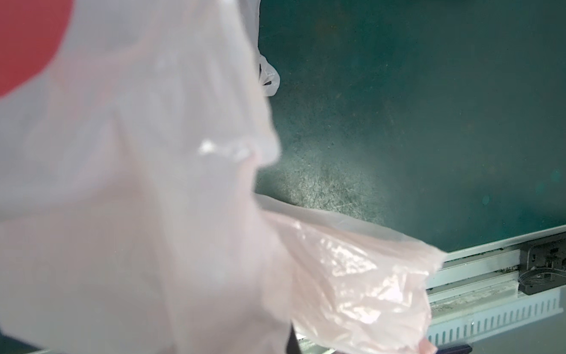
(1) What depth does the camera see the spot at pixel column 525, row 246 at?
Solution: Maybe 17 inches.
(2) What depth does the camera see the spot at pixel column 511, row 248 at?
Solution: Maybe 16 inches.
(3) What depth does the camera see the spot at pixel column 404, row 61 at?
Solution: Maybe 12 inches.
(4) What depth does the camera see the spot at pixel column 555, row 249 at?
Solution: Maybe 17 inches.
(5) What depth does the camera see the spot at pixel column 481, row 143 at?
Solution: Maybe 14 inches.
(6) What depth does the camera see the spot at pixel column 413, row 72 at?
Solution: Maybe 12 inches.
(7) How far does the camera sit from the spot at pixel column 297, row 180?
Solution: 12 inches from the camera.
